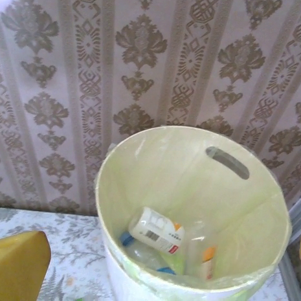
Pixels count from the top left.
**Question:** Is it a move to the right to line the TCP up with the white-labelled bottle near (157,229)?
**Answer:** Nope.

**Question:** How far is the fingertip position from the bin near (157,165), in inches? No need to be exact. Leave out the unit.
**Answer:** 14

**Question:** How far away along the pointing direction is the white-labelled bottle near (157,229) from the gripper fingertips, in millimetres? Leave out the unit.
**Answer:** 308

